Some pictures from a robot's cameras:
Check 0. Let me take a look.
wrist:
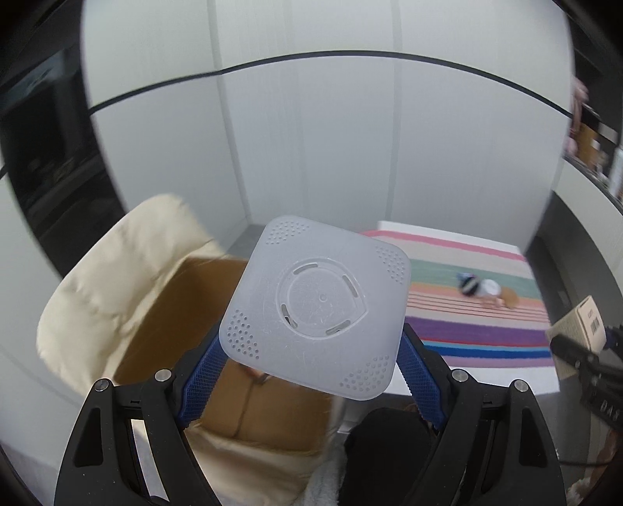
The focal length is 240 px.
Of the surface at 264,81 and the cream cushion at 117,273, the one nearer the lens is the cream cushion at 117,273.
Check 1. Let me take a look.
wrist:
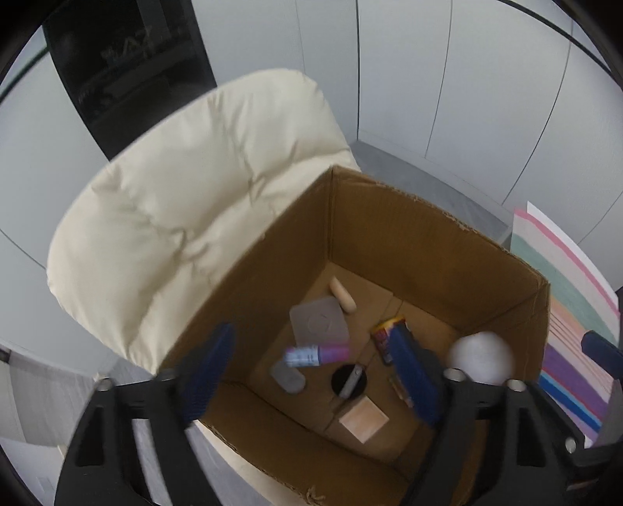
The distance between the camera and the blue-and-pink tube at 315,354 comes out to 0.326 metres.
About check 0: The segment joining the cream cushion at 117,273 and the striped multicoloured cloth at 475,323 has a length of 0.794 metres.
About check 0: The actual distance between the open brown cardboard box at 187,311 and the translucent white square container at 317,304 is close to 0.404 metres.
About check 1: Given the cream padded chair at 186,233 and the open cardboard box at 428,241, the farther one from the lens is the cream padded chair.
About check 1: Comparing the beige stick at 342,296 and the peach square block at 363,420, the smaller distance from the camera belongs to the peach square block.
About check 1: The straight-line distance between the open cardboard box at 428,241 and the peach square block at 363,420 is 0.238 metres.
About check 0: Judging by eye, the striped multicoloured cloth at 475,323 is 0.444 metres from the camera.
